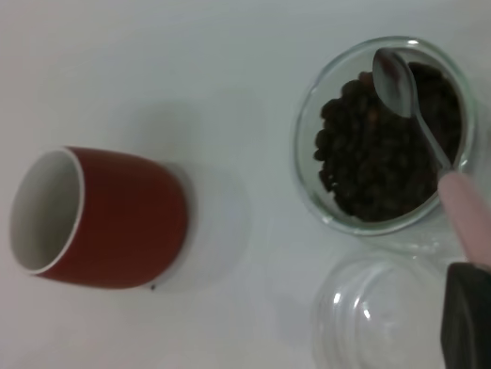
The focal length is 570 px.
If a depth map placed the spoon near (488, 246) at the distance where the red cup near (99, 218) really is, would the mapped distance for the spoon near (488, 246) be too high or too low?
Too high
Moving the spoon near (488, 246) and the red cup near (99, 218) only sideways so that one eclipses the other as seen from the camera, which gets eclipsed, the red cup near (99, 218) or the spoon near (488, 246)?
The red cup
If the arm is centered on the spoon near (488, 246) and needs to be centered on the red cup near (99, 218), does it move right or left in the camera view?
Left
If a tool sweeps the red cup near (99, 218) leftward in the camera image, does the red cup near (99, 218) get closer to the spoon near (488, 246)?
No
